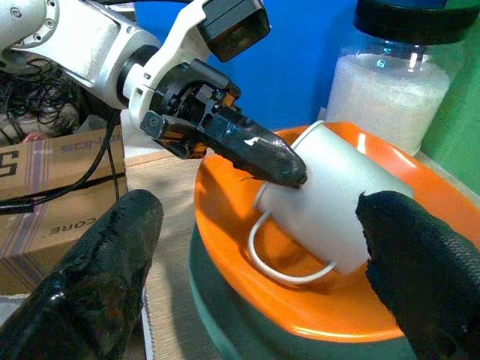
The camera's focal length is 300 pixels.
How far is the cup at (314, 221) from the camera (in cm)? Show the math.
Actual size ≈ 9.7 cm
Edges: (273, 278), (364, 155)
Size in pixels = √((364 - 273)² + (278 - 155)²) = 153 px
Distance from the camera = focal length · actual size / size in pixels = 300 · 9.7 / 153 = 19.0 cm
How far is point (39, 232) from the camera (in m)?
0.650
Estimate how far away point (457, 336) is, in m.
0.059
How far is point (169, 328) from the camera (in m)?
0.208
